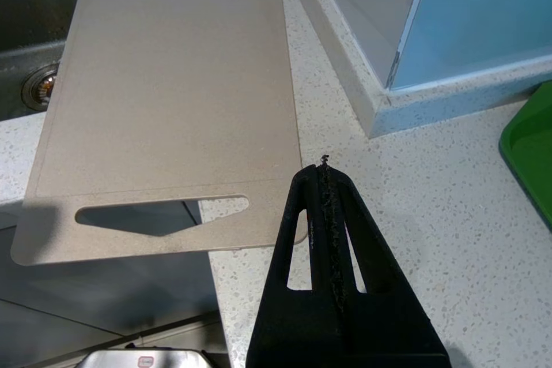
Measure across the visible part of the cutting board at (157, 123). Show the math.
Real span ≈ 24.8 cm
Edges: (45, 123), (295, 123)
Apparent span = 295 − 45 = 250 px
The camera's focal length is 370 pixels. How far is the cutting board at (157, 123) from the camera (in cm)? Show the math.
Distance = focal length × real span / apparent span = 370 × 24.8 / 250 = 36.7 cm
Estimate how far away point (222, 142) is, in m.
0.35
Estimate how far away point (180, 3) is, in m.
0.44
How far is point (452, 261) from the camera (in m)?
0.30
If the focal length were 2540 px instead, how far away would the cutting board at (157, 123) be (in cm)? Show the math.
Distance = focal length × real span / apparent span = 2540 × 24.8 / 250 = 252.0 cm
